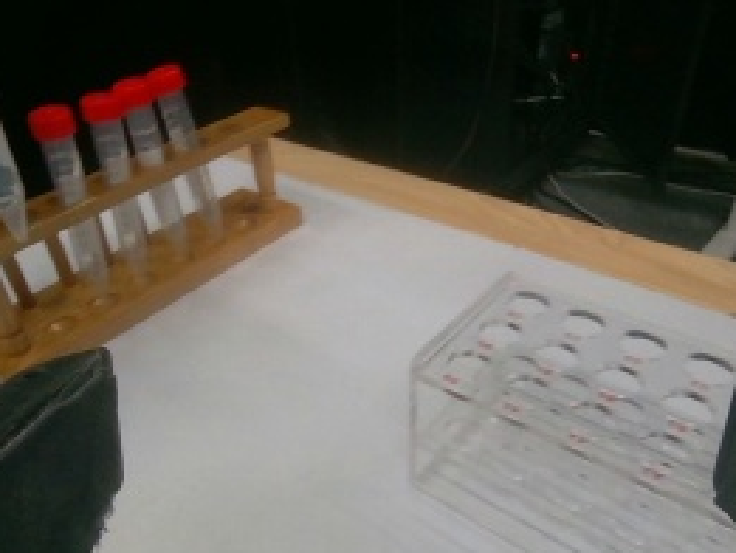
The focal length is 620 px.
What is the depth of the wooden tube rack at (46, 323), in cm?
37.1
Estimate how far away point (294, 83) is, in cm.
157.0
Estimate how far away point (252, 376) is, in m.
0.34
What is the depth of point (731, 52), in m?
1.76
